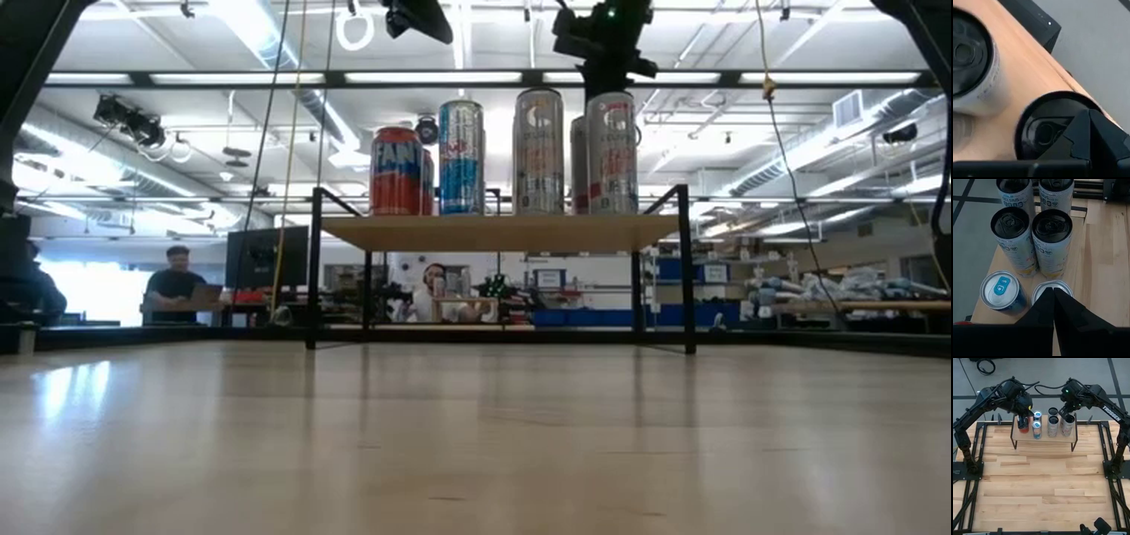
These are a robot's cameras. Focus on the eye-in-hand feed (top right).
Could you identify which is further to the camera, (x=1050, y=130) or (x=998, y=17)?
(x=998, y=17)

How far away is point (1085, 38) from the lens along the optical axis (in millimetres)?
1368

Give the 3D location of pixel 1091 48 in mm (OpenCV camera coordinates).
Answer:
(343, -269, 1356)

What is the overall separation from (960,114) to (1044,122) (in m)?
0.12

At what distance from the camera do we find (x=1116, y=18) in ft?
4.66

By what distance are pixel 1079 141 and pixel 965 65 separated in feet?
0.26

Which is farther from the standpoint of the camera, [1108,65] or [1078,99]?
[1108,65]

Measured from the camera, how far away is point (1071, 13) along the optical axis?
1.40 meters

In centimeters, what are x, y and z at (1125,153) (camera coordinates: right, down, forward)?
(2.5, 2.0, 5.9)

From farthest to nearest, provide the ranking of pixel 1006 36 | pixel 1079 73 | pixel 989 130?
1. pixel 1079 73
2. pixel 1006 36
3. pixel 989 130

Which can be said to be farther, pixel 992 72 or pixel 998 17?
pixel 998 17

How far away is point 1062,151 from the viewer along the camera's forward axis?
64 mm

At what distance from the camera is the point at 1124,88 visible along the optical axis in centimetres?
132.0

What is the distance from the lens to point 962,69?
0.12 meters

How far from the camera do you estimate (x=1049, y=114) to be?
11.5 centimetres

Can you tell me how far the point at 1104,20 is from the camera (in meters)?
1.41

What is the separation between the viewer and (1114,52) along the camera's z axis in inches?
53.74

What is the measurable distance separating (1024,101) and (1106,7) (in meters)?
1.40

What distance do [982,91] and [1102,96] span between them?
1252 millimetres

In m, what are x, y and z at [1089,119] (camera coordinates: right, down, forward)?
(0.022, 0.014, 0.090)

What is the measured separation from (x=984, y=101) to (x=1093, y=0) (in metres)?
1.50

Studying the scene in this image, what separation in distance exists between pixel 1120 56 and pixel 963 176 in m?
1.46

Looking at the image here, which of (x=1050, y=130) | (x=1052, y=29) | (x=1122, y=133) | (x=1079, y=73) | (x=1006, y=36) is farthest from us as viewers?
(x=1079, y=73)
